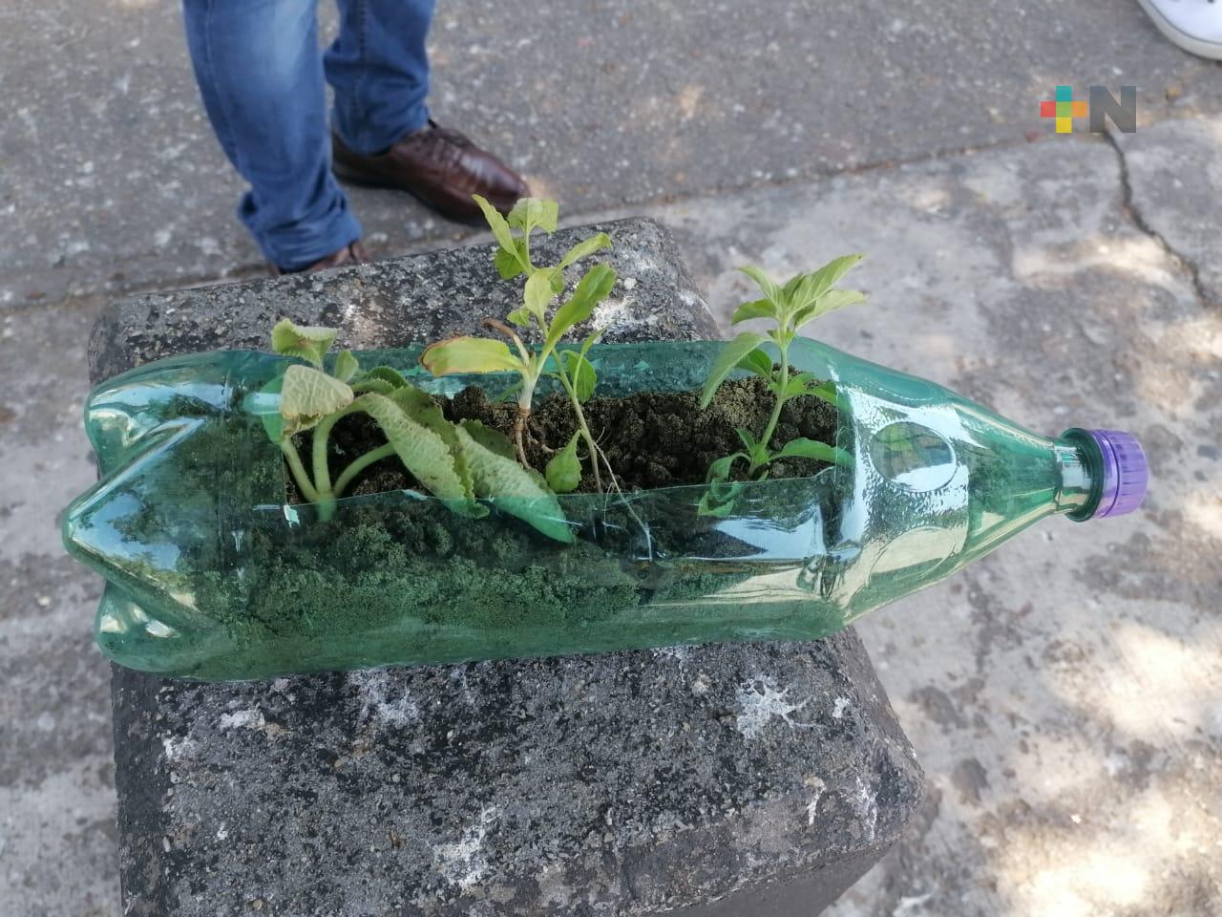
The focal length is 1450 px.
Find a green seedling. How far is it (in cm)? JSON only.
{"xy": [405, 432], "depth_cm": 43.1}
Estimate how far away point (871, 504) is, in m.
0.481
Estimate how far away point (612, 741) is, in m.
0.505
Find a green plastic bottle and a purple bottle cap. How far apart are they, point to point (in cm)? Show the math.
Green plastic bottle: pixel (511, 575), depth ~ 46.3 cm
Purple bottle cap: pixel (1120, 472), depth ~ 48.5 cm
Difference in the image plane ~ 20.4 cm
Depth difference = 48.5 - 46.3 = 2.2 cm
Straight-line distance = sqrt(difference in the image plane**2 + depth difference**2) = sqrt(20.4**2 + 2.2**2) = 20.5 cm
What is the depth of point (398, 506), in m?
0.456
